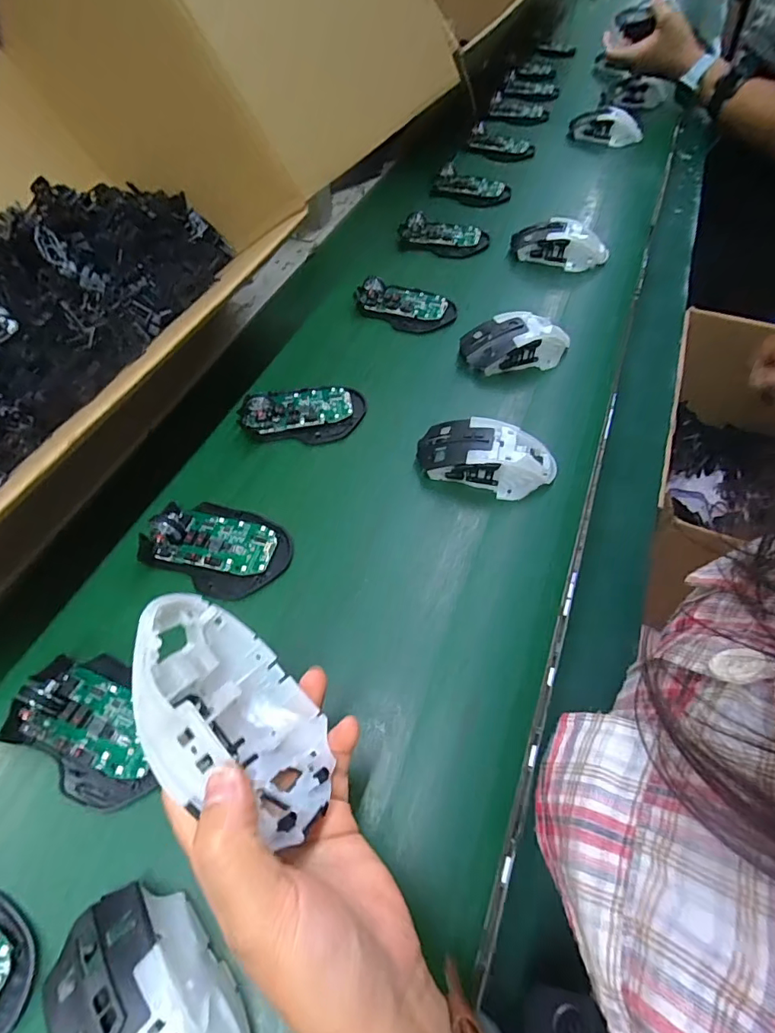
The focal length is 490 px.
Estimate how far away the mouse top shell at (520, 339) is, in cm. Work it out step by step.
Edge pixels: (458, 349), (569, 339)
True span ≈ 11.3 cm
Span in the image = √((569 - 458)² + (349 - 339)²) = 111 px
Distance = focal length · true span / span in the image = 490 · 11.3 / 111 = 49.9 cm
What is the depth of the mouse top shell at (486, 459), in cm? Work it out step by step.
Edge pixels: (421, 438), (556, 478)
True span ≈ 11.9 cm
Span in the image = √((556 - 421)² + (478 - 438)²) = 141 px
Distance = focal length · true span / span in the image = 490 · 11.9 / 141 = 41.4 cm
